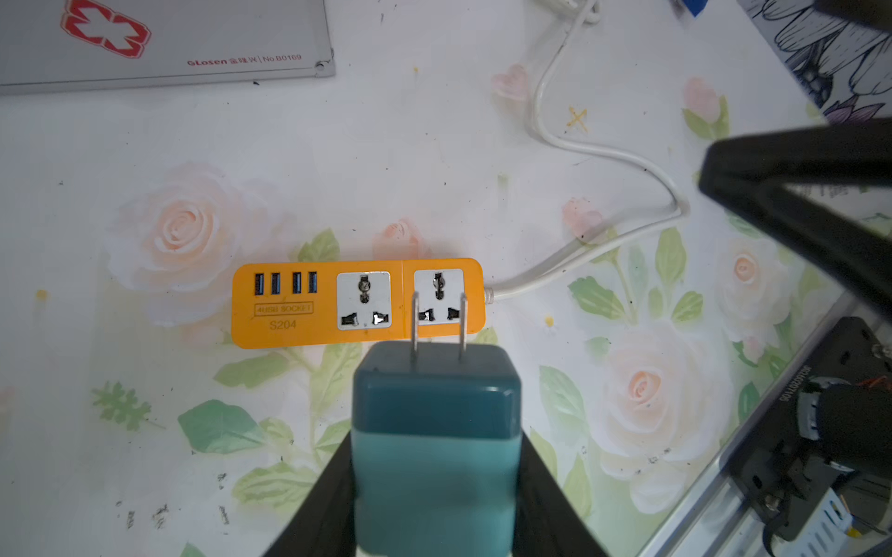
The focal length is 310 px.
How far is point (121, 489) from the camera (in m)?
0.193
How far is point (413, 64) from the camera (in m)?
0.270
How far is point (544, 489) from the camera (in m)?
0.069
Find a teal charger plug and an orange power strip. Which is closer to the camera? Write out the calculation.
Teal charger plug: pixel (435, 437), depth ~ 8.4 cm
Orange power strip: pixel (298, 304), depth ~ 19.7 cm
Depths: 8.4 < 19.7
Answer: teal charger plug
